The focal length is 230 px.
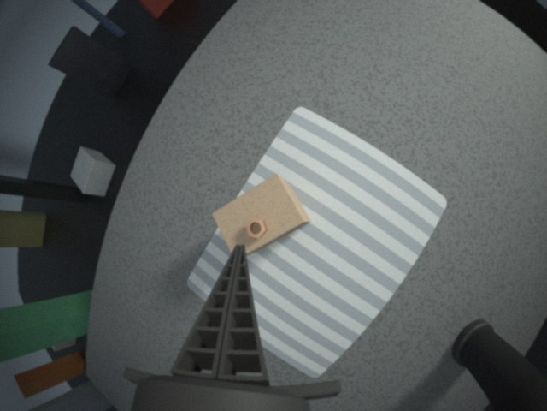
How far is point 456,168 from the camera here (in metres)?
0.276

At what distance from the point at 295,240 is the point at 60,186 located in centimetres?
224.2

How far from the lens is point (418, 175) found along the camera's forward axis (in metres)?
0.292

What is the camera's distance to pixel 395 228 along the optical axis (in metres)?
0.296

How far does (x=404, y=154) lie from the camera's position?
0.299 m

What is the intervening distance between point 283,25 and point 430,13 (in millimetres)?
346

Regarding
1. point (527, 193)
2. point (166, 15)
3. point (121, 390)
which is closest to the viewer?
point (527, 193)

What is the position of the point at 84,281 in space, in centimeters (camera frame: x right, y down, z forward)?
(-187.9, 75.1, 160.7)

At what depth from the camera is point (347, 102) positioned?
0.325 meters

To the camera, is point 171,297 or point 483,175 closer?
point 483,175

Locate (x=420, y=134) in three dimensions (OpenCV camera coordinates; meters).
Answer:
(0.233, -0.111, 0.294)

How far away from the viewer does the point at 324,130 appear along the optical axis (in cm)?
33.0

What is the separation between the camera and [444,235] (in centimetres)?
27.6

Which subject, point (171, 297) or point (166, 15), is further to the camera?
point (166, 15)

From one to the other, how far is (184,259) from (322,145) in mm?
301

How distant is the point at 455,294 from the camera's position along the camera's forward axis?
0.262 m

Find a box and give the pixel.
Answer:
[262, 207]

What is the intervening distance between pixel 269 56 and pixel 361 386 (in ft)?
2.025

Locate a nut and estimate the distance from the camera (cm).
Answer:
(251,230), 24.3 cm
